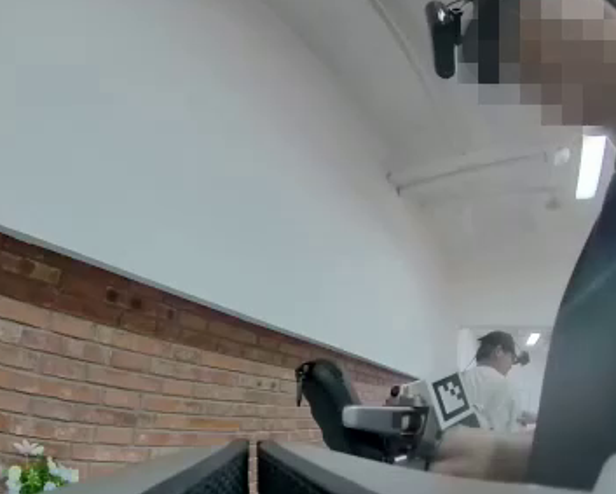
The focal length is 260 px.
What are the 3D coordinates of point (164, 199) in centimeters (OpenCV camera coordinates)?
(-38.2, -14.6, 66.6)

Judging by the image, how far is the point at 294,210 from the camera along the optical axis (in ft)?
3.622

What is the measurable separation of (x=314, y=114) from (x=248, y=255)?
96.5 centimetres

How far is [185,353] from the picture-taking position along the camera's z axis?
2.444 feet

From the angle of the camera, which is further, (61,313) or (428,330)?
(428,330)

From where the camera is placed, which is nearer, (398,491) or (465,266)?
(398,491)

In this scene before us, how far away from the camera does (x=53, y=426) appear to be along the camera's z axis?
1.203 ft

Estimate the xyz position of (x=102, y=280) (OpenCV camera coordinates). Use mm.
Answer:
(-570, 67, 593)

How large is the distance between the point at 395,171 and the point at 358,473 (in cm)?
231.4

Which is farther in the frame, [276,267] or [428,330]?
[428,330]

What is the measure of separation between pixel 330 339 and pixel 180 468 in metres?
1.154

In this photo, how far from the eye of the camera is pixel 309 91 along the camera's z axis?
146.3 centimetres

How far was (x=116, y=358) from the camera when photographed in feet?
1.854

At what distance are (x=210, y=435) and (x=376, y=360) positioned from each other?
1074 millimetres

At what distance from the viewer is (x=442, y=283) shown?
3.185 metres

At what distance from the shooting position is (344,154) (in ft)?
5.247

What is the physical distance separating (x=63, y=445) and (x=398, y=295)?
2013 millimetres

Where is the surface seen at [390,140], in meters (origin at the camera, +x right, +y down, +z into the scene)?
(0.672, -0.866, 2.198)

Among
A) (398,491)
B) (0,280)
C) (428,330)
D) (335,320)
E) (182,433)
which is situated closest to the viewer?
(398,491)

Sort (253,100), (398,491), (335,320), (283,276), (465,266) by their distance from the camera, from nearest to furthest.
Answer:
1. (398,491)
2. (283,276)
3. (253,100)
4. (335,320)
5. (465,266)

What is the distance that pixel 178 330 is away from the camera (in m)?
0.744

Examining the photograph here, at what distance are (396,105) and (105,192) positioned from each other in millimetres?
2013

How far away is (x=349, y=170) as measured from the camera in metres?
1.601
